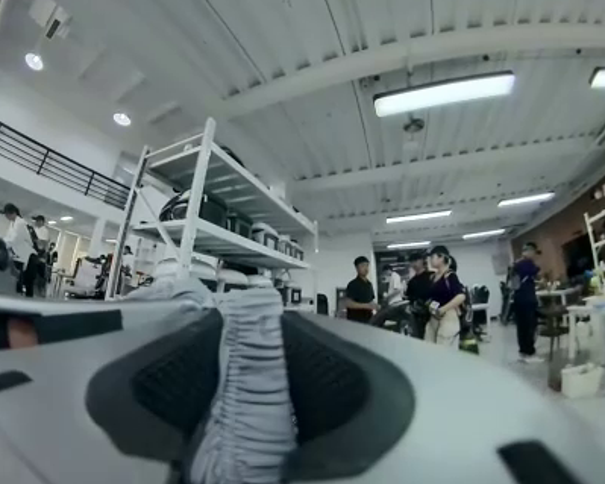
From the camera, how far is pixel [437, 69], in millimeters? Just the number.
1567
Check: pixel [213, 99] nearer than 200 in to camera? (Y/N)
Y
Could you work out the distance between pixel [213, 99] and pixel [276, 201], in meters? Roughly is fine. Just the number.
1.17
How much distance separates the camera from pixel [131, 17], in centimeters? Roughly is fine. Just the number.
83
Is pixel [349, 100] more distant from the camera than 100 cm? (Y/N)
Y
